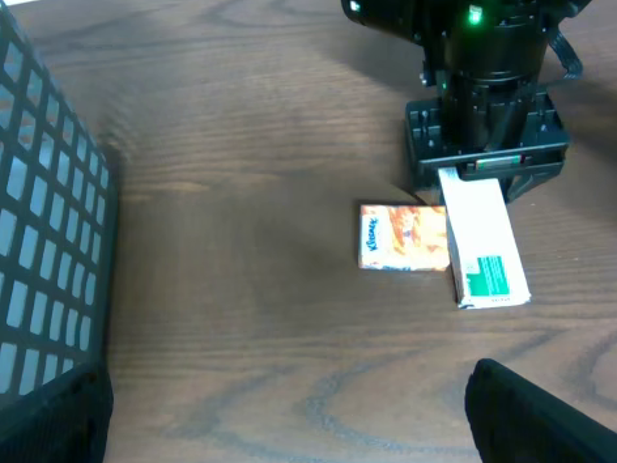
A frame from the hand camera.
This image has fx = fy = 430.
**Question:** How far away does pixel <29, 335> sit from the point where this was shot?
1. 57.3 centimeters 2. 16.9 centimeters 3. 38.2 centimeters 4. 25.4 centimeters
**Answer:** 4

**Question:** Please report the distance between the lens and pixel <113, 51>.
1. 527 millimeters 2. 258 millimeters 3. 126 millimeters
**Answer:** 1

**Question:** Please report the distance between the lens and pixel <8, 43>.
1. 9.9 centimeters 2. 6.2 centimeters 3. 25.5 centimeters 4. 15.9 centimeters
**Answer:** 3

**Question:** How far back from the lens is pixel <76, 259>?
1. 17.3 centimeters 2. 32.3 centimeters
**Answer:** 2

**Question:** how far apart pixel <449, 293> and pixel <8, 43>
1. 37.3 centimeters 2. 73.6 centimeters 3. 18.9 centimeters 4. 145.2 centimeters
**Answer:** 1

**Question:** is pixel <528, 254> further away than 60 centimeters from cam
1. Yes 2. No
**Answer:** 2

